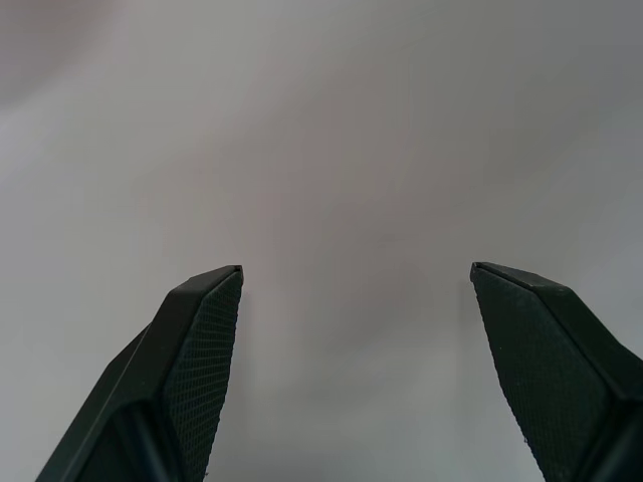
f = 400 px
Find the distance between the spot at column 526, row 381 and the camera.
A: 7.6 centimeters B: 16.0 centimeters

A: 7.6 centimeters

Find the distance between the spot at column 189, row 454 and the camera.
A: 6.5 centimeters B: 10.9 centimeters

A: 6.5 centimeters

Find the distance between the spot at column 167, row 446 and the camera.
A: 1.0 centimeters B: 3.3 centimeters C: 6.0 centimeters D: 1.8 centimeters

C: 6.0 centimeters

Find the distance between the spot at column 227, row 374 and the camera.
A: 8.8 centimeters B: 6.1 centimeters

A: 8.8 centimeters

